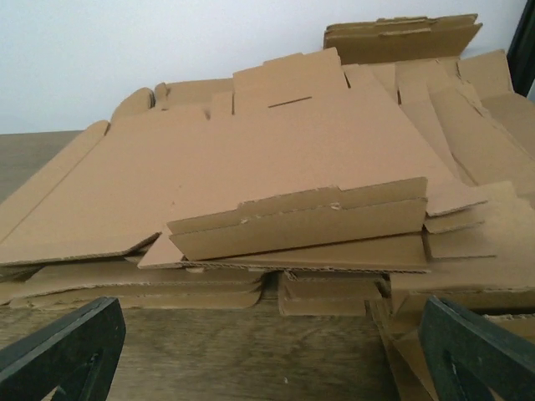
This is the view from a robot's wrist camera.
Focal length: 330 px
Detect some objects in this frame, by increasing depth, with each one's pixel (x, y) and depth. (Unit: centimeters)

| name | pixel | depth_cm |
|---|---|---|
| flattened cardboard box | [508, 277] | 15.4 |
| flattened cardboard box | [410, 388] | 16.0 |
| flattened cardboard box | [409, 347] | 16.6 |
| flattened cardboard box | [405, 252] | 17.0 |
| flattened cardboard box | [472, 241] | 17.0 |
| flattened cardboard box | [408, 311] | 17.1 |
| flattened cardboard box | [472, 216] | 17.4 |
| flattened cardboard box | [300, 276] | 18.1 |
| flattened cardboard box | [364, 290] | 18.4 |
| flattened cardboard box | [322, 290] | 18.7 |
| flattened cardboard box | [214, 292] | 19.9 |
| flattened cardboard box | [53, 278] | 21.2 |
| flattened cardboard box | [232, 300] | 21.3 |
| flattened cardboard box | [296, 174] | 24.3 |
| flattened cardboard box | [486, 151] | 26.6 |
| flattened cardboard box | [109, 192] | 27.7 |
| flattened cardboard box | [395, 39] | 39.7 |
| flattened cardboard box | [168, 96] | 44.9 |
| flattened cardboard box | [141, 100] | 45.7 |

